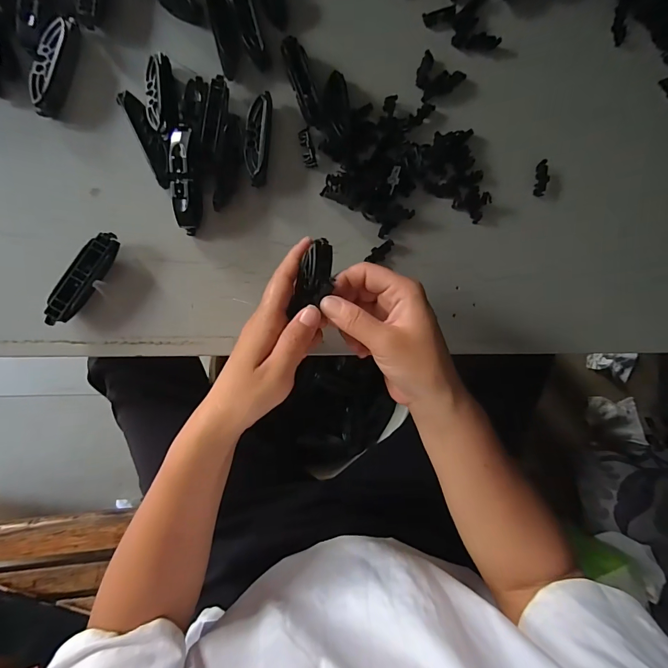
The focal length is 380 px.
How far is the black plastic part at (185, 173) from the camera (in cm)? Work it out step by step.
Opposite edges: (178, 125), (192, 235)
True size ≈ 8.9 cm
Size in the image = √((192 − 178)² + (235 − 125)²) = 111 px
Distance = focal length × true size / size in the image = 380 × 8.9 / 111 = 30.5 cm
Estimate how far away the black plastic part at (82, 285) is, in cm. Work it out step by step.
Opposite edges: (114, 234), (48, 325)
True size ≈ 9.0 cm
Size in the image = √((114 − 48)² + (325 − 234)²) = 112 px
Distance = focal length × true size / size in the image = 380 × 9.0 / 112 = 30.5 cm
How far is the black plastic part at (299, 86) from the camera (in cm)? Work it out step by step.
Opposite edges: (288, 35), (314, 126)
True size ≈ 8.3 cm
Size in the image = √((314 − 288)² + (126 − 35)²) = 95 px
Distance = focal length × true size / size in the image = 380 × 8.3 / 95 = 33.2 cm
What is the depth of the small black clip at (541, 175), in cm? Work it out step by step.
Opposite edges: (544, 158), (540, 197)
True size ≈ 3.7 cm
Size in the image = √((544 − 540)² + (197 − 158)²) = 39 px
Distance = focal length × true size / size in the image = 380 × 3.7 / 39 = 36.1 cm
